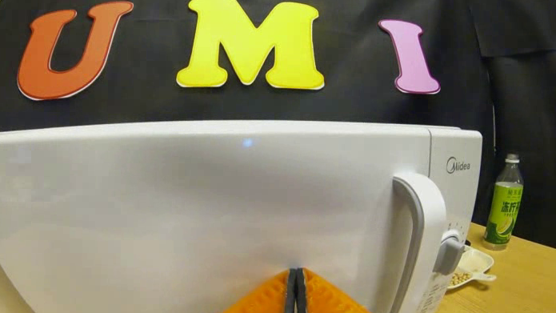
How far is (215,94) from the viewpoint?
1.713ft

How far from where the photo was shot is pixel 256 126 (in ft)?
0.408

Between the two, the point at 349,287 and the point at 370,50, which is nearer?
the point at 349,287

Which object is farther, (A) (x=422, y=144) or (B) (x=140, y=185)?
(A) (x=422, y=144)

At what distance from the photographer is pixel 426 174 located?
147 mm

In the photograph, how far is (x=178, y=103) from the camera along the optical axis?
0.501m

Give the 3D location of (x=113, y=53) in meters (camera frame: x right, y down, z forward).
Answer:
(-0.375, -0.262, 0.443)

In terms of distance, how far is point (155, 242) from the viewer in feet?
0.385

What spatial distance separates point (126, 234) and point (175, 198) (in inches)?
1.55

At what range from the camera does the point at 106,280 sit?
0.369ft

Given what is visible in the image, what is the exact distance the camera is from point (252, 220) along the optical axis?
0.127 metres

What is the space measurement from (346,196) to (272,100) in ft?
1.474

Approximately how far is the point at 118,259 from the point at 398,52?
77.4cm

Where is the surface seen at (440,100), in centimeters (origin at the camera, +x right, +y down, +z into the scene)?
(49.4, -19.9, 65.4)

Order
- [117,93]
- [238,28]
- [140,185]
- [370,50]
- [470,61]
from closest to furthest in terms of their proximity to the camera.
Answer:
[140,185] → [117,93] → [238,28] → [370,50] → [470,61]

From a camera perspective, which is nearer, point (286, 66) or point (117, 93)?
point (117, 93)

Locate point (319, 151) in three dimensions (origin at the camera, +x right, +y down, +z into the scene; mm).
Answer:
(21, -3, 130)

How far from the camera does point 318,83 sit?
575mm

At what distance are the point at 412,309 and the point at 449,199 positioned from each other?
0.312 feet

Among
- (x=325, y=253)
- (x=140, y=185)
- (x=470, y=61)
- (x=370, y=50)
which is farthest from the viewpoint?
(x=470, y=61)

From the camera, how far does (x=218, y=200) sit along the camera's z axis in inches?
4.81

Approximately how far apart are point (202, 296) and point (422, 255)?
13.1 centimetres

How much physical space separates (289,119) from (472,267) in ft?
1.603
